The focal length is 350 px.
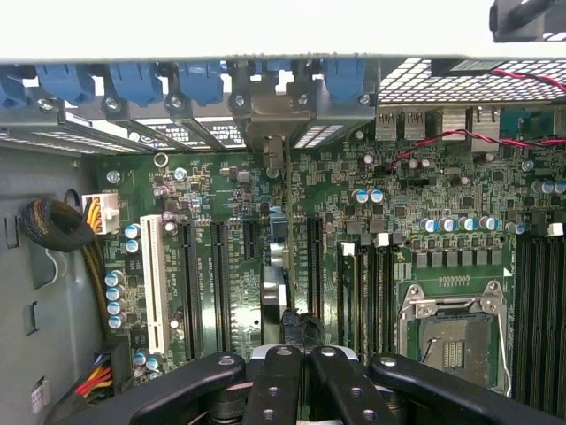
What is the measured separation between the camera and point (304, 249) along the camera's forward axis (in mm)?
228

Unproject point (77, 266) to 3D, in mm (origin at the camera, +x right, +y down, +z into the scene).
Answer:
(-122, 30, 206)

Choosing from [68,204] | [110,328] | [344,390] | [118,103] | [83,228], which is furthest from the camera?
[110,328]

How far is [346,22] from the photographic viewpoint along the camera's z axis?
0.072m

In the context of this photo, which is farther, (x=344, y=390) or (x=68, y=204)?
(x=68, y=204)

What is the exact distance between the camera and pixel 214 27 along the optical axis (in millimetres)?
71

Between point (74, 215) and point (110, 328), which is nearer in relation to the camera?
point (74, 215)

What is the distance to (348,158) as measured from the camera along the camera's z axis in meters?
0.225

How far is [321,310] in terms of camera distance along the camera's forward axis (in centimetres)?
22.9

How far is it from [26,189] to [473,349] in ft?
0.937

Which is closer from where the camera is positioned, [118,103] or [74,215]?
[118,103]

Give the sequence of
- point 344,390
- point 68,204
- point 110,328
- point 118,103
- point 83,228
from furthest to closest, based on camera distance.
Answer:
1. point 110,328
2. point 68,204
3. point 83,228
4. point 118,103
5. point 344,390

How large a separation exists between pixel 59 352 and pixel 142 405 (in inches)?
5.56

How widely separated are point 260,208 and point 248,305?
0.064 m

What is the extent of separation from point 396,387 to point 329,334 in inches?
5.57

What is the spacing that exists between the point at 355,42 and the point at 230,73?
0.049 m

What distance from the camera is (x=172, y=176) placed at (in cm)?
22.0

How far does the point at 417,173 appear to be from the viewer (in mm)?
226

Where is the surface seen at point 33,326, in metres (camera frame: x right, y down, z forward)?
(-0.120, 0.053, 0.166)

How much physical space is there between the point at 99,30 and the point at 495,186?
0.243 m

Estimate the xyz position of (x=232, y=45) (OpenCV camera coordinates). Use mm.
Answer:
(-10, -36, 72)

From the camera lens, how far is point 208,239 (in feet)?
0.735

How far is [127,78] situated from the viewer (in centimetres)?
9.7
